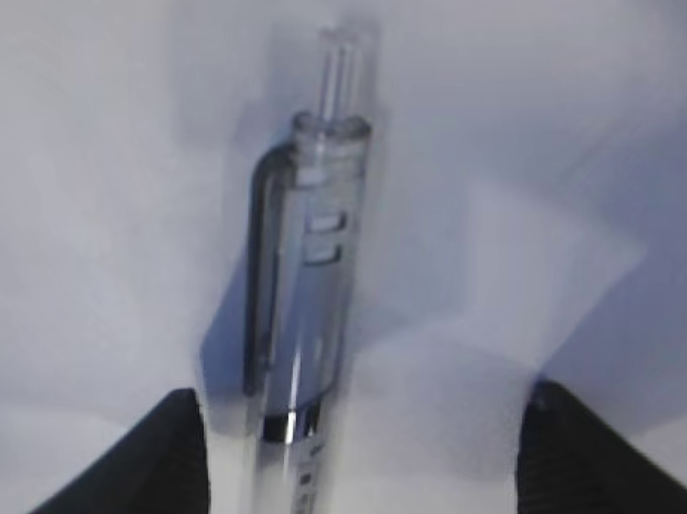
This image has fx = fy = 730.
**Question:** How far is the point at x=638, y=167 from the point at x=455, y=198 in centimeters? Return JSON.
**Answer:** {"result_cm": 2.5}

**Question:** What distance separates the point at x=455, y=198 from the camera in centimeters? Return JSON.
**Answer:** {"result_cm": 10.5}

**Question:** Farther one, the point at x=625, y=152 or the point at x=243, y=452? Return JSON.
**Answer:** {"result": "point at x=243, y=452"}

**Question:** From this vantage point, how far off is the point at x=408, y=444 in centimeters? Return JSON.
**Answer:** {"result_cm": 12.5}

